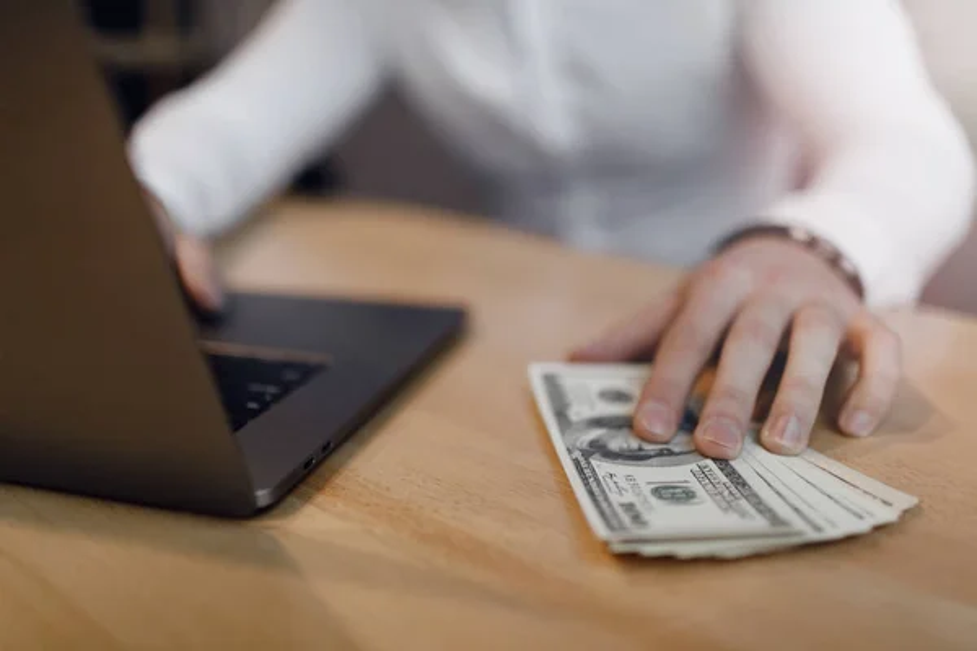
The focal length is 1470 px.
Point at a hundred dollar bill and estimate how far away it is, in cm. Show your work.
Pixel: (644, 467)
Endpoints: (530, 376), (787, 536)
Span in pixels = √((787 − 530)² + (536 − 376)²) = 303 px
Actual span ≈ 11.7 cm
Depth = focal length × actual span / span in pixels = 1470 × 11.7 / 303 = 56.8 cm
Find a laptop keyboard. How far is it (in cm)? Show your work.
Pixel: (254, 383)
Endpoints: (219, 389), (323, 368)
Span in pixels = √((323 − 219)² + (389 − 368)²) = 106 px
Actual span ≈ 4.7 cm
Depth = focal length × actual span / span in pixels = 1470 × 4.7 / 106 = 65.2 cm
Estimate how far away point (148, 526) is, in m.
0.55
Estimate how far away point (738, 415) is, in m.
0.59
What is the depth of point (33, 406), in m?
0.53
